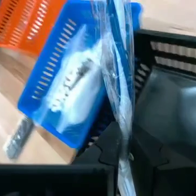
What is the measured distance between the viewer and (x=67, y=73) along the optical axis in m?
0.176

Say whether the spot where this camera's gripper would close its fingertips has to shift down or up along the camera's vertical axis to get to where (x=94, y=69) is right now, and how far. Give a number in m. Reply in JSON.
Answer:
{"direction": "up", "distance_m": 0.044}

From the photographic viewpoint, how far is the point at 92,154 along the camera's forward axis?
65 mm

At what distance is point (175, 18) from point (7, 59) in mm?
331

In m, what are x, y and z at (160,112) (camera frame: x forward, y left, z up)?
(0.185, -0.066, -0.015)

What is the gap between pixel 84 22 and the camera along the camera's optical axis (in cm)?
24.4

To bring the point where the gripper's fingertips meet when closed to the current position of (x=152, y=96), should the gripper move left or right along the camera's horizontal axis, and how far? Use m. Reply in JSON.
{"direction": "right", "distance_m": 0.044}

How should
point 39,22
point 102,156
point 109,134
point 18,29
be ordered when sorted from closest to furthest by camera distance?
point 102,156 → point 109,134 → point 39,22 → point 18,29

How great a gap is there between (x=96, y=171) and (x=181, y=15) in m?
0.226

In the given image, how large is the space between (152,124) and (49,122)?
110 mm

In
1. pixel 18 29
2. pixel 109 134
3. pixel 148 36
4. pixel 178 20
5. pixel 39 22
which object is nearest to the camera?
pixel 109 134

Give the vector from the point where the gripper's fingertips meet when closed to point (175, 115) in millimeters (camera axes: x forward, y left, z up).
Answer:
(68, -63, 1)

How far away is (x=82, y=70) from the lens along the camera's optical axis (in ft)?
0.553

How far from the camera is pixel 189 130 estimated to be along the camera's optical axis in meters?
0.167

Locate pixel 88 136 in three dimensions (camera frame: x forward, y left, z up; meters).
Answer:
(0.166, 0.009, -0.036)

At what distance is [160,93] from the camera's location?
0.624ft

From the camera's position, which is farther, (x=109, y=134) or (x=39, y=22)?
(x=39, y=22)

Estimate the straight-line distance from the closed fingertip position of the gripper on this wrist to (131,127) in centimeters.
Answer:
1.5

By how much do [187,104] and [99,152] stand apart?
0.140 metres

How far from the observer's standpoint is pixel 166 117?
0.593 feet

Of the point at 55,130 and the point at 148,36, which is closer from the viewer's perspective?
the point at 148,36

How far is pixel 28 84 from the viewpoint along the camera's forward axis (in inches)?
8.85

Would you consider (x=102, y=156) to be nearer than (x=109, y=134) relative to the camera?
Yes

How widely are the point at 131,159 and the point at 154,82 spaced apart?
0.414 feet

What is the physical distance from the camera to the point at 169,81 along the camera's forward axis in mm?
189

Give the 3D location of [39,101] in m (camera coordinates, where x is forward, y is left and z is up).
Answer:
(0.239, 0.077, -0.005)
